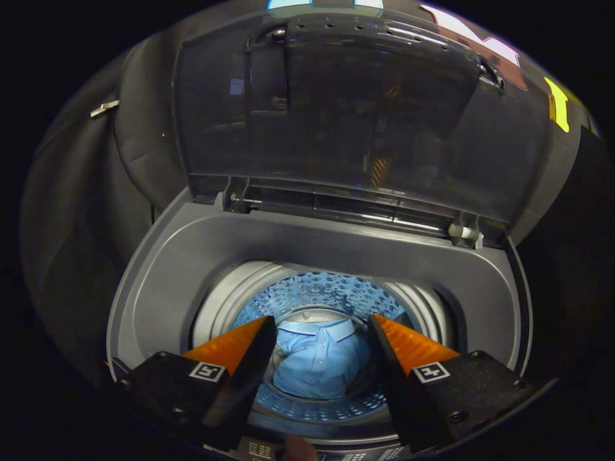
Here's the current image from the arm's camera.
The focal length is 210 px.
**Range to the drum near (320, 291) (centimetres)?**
19.7 centimetres

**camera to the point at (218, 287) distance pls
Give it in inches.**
7.8 inches

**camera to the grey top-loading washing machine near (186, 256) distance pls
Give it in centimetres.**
18.1 centimetres

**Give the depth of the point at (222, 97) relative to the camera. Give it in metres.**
0.136 metres

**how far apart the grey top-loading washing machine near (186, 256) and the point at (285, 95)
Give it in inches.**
7.3 inches

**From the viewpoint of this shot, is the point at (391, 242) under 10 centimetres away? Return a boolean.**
false

